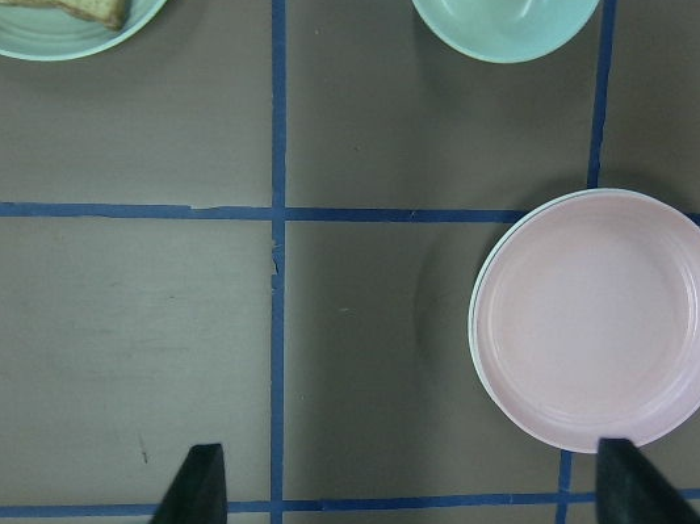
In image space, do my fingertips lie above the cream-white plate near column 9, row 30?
no
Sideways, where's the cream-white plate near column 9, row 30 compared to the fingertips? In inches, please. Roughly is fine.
left: 10 inches
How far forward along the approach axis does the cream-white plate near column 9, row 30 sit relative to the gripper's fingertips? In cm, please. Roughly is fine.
27 centimetres
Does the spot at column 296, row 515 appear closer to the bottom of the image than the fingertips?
yes
